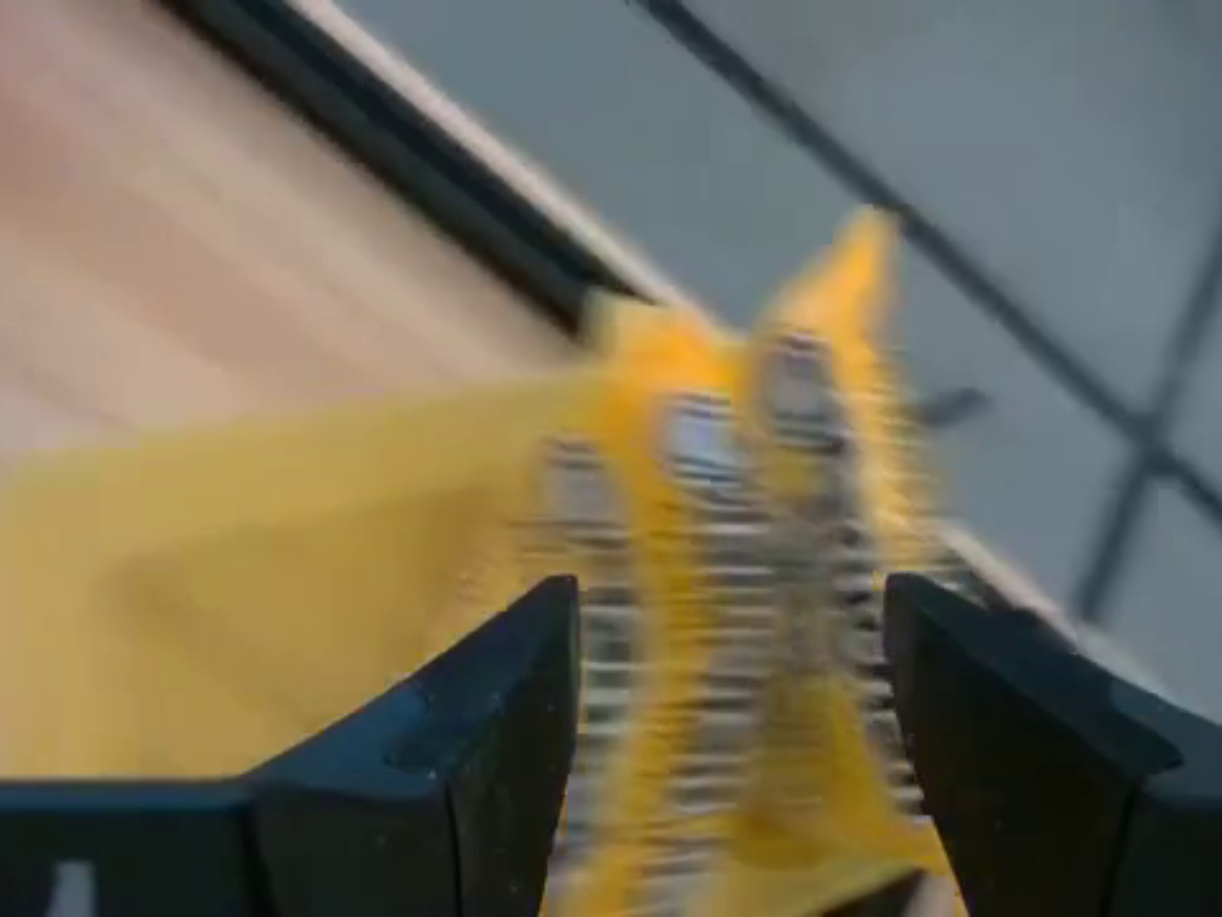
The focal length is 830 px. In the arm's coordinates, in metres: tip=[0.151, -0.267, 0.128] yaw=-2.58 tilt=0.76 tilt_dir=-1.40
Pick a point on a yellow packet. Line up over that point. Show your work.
Yellow packet: at (734, 551)
Spot straight below the gripper: (632, 644)
Error right in the image ≈ 0.016 m
Error up in the image ≈ 0.017 m
Image right, in the arm's axes = (cos(yaw), sin(yaw)) = (cos(-2.58), sin(-2.58)) = (-0.846, -0.533)
Image up, in the arm's axes = (-sin(yaw), cos(yaw)) = (0.533, -0.846)
Move = error right × image right + error up × image up = 0.016 × (-0.846, -0.533) + 0.017 × (0.533, -0.846) = (-0.004, -0.023) m
Target = tip + move = (0.151, -0.267) + (-0.004, -0.023) = (0.147, -0.290) m
Distance to move = √((-0.004)² + (-0.023)²) = 0.023 m
Already lined up (within 0.02 m)? 0.023 ≥ 0.02, so no
